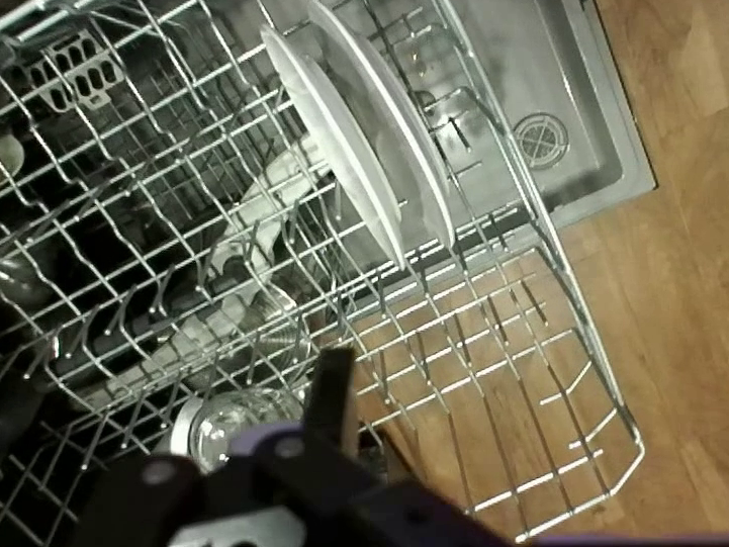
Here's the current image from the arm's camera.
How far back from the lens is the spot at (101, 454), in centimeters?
About 79.3 centimeters from the camera.

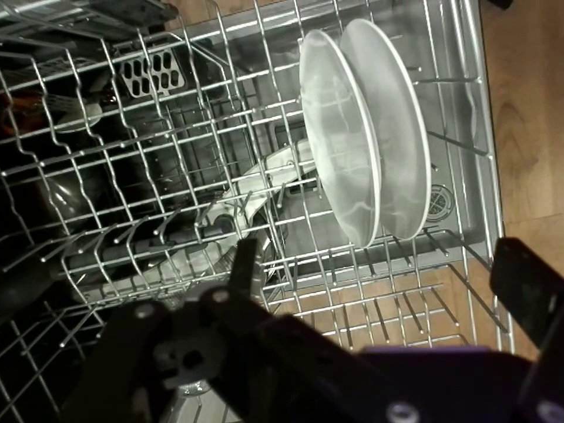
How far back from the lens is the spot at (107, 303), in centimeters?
About 57.9 centimeters from the camera.

